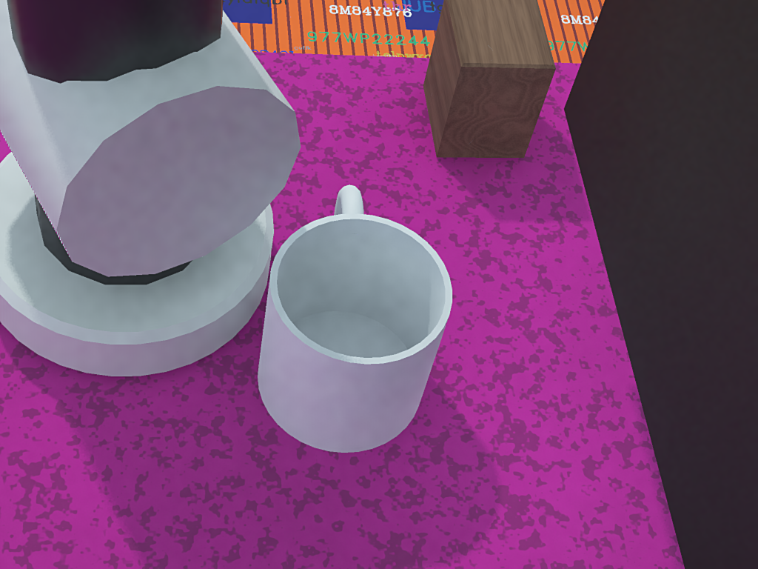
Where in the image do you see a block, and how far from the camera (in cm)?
(487, 78), 64.3 cm

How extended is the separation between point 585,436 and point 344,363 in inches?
5.77

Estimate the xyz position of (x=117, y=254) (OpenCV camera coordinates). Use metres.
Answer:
(-0.106, -0.012, 0.512)

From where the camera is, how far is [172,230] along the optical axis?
52.0cm

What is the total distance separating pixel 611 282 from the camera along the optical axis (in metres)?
0.508

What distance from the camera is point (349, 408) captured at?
54.5 cm

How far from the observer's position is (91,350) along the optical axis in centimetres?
56.2

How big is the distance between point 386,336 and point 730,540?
0.789ft

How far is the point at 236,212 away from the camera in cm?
53.4

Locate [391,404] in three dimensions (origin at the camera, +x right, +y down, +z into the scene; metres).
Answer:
(0.006, 0.052, 0.551)

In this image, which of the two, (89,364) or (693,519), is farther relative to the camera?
(89,364)

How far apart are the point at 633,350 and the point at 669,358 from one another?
3.4 cm

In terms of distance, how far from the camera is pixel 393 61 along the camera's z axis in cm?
73.0

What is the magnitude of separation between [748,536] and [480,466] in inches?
7.92

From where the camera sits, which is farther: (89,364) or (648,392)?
(89,364)

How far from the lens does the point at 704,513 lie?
1.395ft

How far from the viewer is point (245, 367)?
0.596 meters

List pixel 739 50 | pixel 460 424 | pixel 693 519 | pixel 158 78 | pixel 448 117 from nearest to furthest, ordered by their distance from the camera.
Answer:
pixel 739 50 → pixel 693 519 → pixel 158 78 → pixel 460 424 → pixel 448 117
